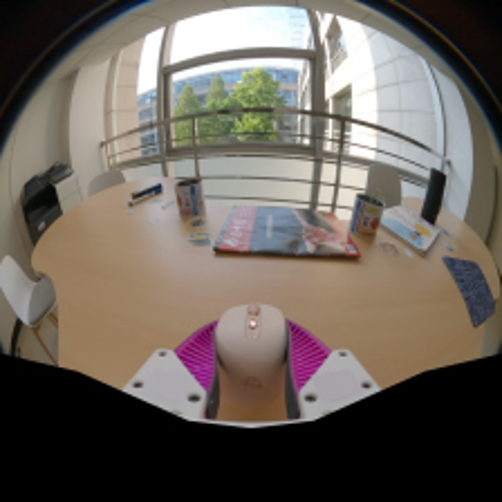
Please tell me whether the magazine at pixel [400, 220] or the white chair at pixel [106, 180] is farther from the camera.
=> white chair
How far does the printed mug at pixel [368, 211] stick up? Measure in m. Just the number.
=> 0.085
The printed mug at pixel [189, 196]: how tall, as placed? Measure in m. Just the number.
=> 0.085
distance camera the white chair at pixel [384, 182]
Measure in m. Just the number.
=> 1.114
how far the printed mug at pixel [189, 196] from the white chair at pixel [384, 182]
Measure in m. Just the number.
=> 1.344
